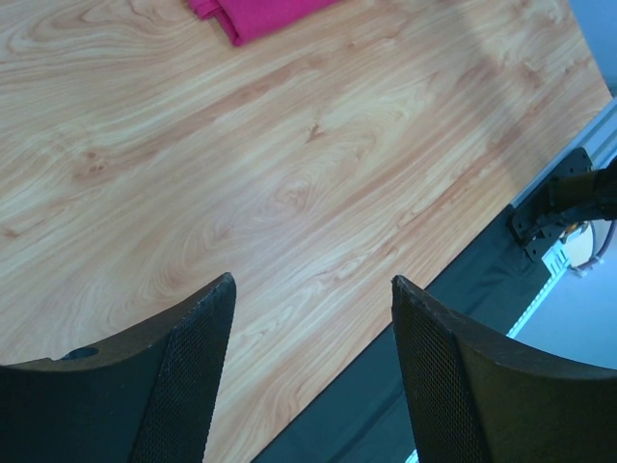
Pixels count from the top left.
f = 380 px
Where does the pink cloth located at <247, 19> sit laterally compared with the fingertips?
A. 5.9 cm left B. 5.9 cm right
A.
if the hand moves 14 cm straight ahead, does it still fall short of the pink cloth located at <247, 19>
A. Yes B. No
A.
